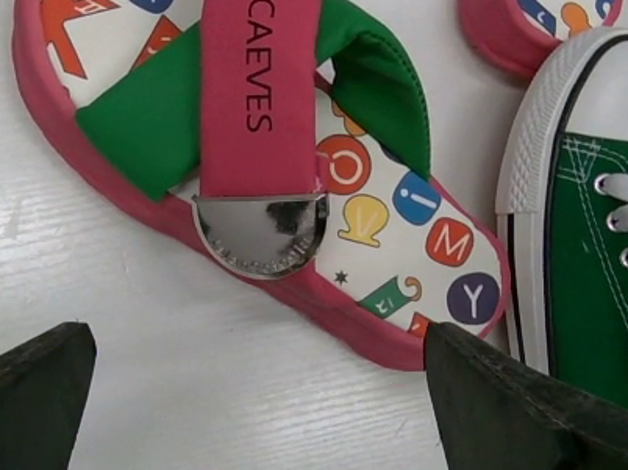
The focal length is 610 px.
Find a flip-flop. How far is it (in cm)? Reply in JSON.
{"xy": [267, 177], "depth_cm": 22.1}
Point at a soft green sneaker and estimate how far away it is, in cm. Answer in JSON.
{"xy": [625, 305], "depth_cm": 26.7}
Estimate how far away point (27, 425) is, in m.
0.112
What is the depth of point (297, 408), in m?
0.291
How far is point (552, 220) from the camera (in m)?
0.273
